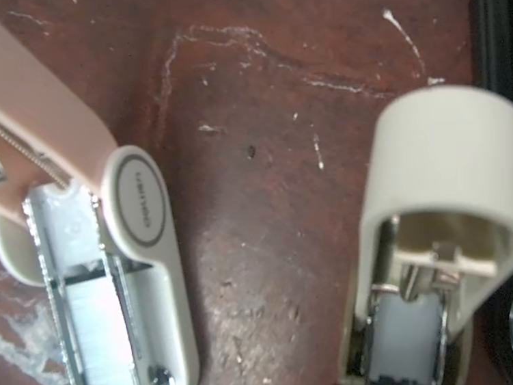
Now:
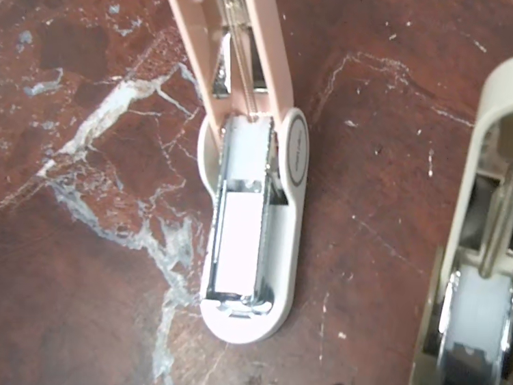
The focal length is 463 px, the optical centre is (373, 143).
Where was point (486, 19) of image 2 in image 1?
out of view
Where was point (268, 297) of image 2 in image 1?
[163, 381]
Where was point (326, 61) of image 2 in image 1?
[151, 49]
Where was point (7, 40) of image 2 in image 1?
out of view
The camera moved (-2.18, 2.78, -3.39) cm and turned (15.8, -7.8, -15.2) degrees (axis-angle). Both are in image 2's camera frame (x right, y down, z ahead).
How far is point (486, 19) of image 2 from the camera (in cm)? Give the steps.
Match in image 1: out of view, so can't triangulate
Depth ≈ 16.9 cm
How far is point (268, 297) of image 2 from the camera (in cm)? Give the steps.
Match in image 1: (163, 381)
Lens distortion: small, but non-square pixels can throw off triangulation
Depth ≈ 13.5 cm
